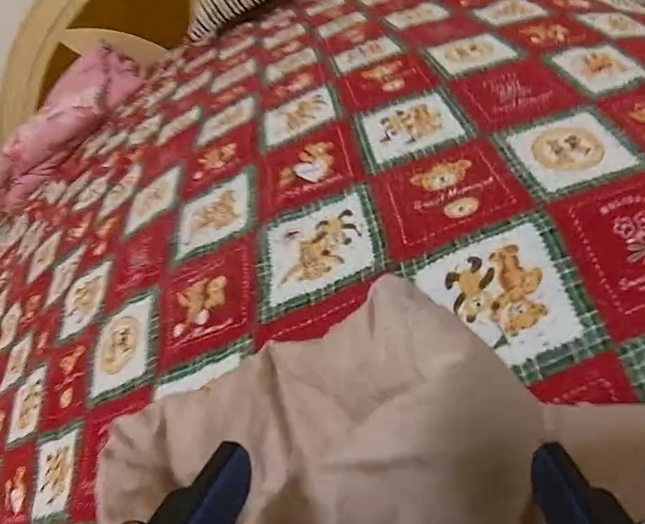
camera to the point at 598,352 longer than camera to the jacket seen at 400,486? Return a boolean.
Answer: True
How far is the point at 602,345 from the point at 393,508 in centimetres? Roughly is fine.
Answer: About 13 centimetres
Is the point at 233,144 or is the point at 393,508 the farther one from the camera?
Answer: The point at 233,144
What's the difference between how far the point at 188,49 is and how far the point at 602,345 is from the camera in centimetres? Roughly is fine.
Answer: About 81 centimetres
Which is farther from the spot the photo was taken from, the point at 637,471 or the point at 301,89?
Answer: The point at 301,89
